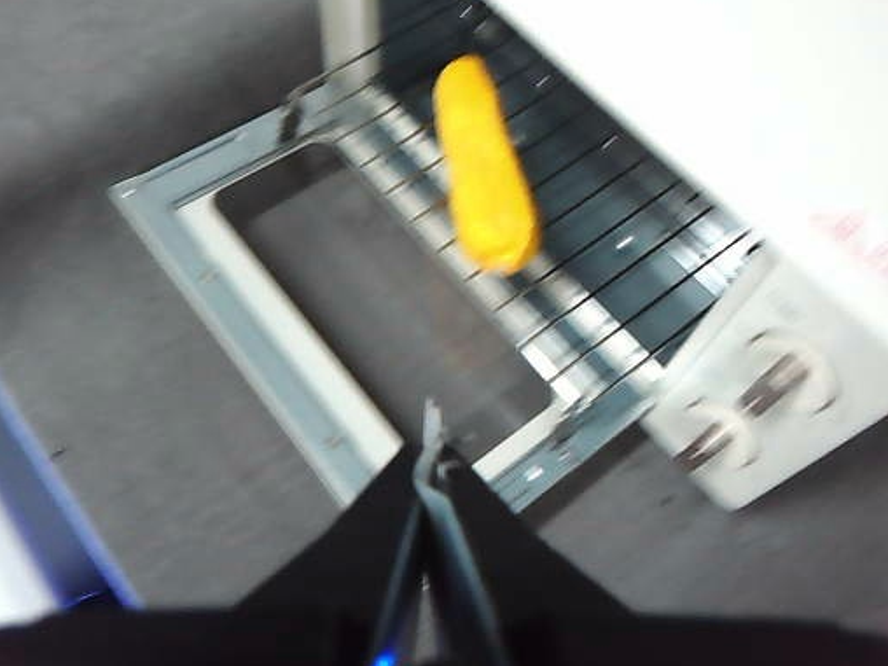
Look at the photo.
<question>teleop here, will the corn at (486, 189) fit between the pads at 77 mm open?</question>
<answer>Yes</answer>
